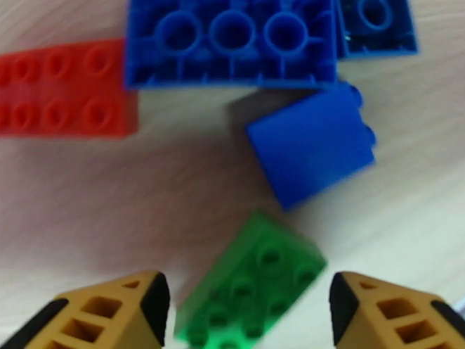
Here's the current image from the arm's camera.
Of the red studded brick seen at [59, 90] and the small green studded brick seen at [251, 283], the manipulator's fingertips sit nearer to the small green studded brick.
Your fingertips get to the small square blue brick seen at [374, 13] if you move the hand 43 millimeters right, 83 millimeters up and 43 millimeters forward.
